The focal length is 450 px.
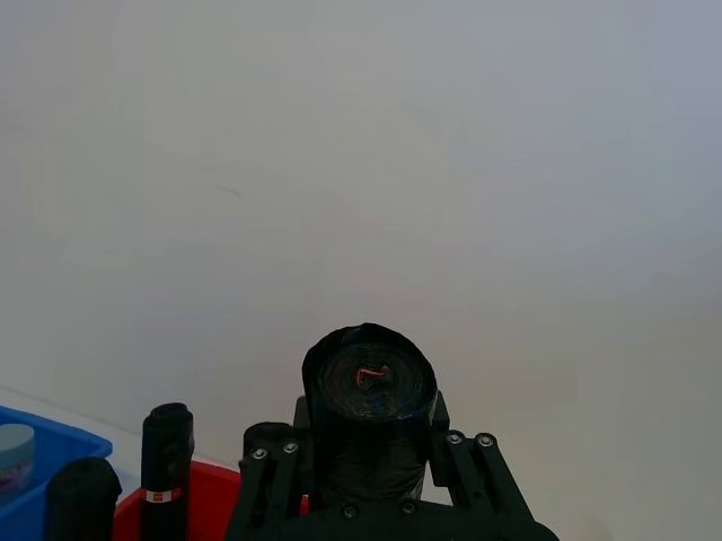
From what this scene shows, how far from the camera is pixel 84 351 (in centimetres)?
61.2

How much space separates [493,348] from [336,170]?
24.7 centimetres

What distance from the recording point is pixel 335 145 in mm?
469

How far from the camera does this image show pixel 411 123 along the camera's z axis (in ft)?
1.452

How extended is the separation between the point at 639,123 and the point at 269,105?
360 mm

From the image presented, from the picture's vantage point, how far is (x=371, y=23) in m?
0.437

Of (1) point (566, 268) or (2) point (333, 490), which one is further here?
(1) point (566, 268)

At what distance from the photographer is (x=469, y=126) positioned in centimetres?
42.6

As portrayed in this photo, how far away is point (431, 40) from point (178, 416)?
0.415m

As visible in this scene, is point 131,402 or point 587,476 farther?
point 131,402

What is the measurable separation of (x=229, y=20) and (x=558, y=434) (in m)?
0.555

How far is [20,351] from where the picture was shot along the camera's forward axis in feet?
2.121

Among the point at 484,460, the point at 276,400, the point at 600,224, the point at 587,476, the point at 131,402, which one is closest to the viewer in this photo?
the point at 484,460

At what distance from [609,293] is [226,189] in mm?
416

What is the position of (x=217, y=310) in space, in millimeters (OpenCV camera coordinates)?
(-173, 48, 541)

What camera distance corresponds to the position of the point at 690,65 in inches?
14.44

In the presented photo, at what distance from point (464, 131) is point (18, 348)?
68.8cm

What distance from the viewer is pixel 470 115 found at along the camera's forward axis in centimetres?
42.4

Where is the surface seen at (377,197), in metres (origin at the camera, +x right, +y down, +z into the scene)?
(0.019, -0.077, 0.464)

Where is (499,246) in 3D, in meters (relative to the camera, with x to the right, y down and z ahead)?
(0.137, -0.024, 0.435)

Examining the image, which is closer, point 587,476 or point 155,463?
point 155,463

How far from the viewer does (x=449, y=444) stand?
0.139 m

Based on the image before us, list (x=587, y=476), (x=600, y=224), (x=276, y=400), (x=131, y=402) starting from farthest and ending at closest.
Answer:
(x=131, y=402) > (x=276, y=400) > (x=587, y=476) > (x=600, y=224)
